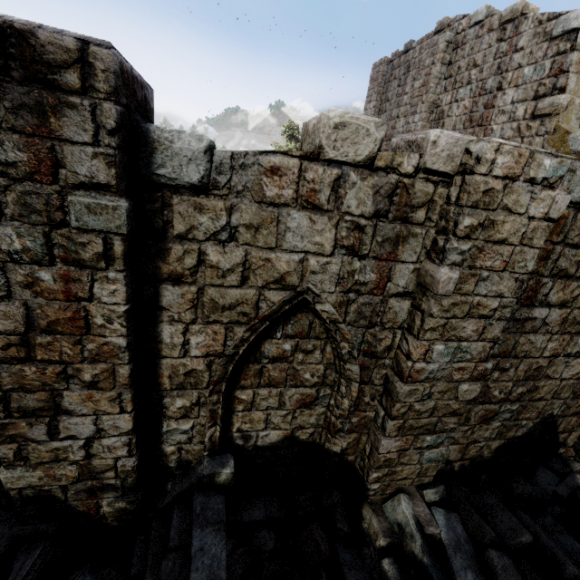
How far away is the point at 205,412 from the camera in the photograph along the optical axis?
3844 millimetres

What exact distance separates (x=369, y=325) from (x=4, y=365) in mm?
3902

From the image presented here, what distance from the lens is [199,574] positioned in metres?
3.05

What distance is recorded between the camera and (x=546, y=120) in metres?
7.69

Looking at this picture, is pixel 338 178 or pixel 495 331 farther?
pixel 495 331

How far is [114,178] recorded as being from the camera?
2.32 m

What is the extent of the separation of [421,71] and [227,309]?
14168 mm

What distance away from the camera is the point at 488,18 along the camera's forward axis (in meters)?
9.59

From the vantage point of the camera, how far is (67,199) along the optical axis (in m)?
2.29

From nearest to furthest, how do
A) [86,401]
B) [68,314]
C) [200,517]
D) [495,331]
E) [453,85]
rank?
[68,314]
[86,401]
[200,517]
[495,331]
[453,85]

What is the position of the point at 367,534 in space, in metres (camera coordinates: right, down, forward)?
(1.19, 3.76, 4.46)

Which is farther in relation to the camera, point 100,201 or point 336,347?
point 336,347

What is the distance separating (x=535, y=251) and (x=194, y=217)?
13.2 ft

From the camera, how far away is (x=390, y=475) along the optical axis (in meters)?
4.67

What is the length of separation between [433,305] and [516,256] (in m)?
1.16

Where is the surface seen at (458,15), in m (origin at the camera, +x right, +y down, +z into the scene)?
(6.28, -10.24, 10.83)

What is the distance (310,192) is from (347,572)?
4.94m

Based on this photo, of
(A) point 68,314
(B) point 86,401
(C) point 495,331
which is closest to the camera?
(A) point 68,314

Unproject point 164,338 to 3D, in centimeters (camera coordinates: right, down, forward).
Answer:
(-143, 55, 331)

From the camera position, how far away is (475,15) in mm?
10000

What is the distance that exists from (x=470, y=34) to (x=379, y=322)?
1247 cm

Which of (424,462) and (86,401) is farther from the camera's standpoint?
(424,462)

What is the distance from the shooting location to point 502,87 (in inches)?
352
